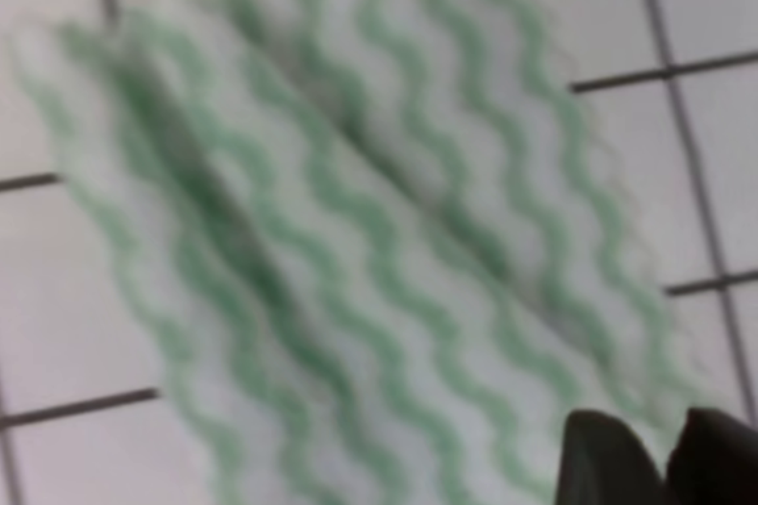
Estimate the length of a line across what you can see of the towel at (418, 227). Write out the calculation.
True size ≈ 12.0 cm
Opposite edges: (161, 350), (603, 140)
Size in the image = √((603 − 161)² + (350 − 140)²) = 489 px
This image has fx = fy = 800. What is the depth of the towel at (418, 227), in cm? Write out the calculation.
Depth = focal length × true size ÷ size in the image = 800 × 12.0 ÷ 489 = 19.6 cm
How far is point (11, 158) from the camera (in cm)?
18.0
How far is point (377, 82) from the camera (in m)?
0.197
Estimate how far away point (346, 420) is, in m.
0.193
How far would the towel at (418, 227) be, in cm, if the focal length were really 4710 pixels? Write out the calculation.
Depth = focal length × true size ÷ size in the image = 4710 × 12.0 ÷ 489 = 115.6 cm
